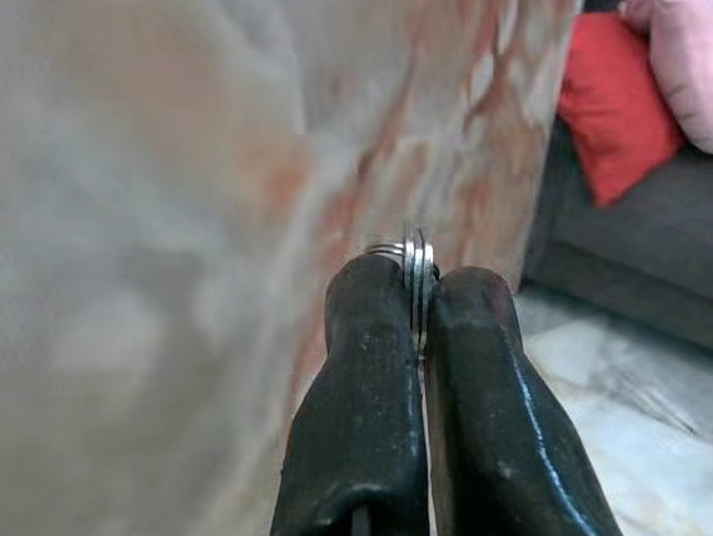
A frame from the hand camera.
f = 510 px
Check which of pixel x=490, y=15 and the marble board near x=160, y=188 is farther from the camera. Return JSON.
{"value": "pixel x=490, y=15"}
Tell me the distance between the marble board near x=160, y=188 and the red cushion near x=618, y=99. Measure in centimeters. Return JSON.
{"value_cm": 101.3}
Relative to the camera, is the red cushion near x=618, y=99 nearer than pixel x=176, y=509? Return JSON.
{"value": false}
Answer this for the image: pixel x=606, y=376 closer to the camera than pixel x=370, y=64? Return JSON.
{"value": false}
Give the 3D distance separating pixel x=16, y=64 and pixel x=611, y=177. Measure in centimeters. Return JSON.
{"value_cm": 104.7}
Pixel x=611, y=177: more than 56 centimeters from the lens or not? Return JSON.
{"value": true}
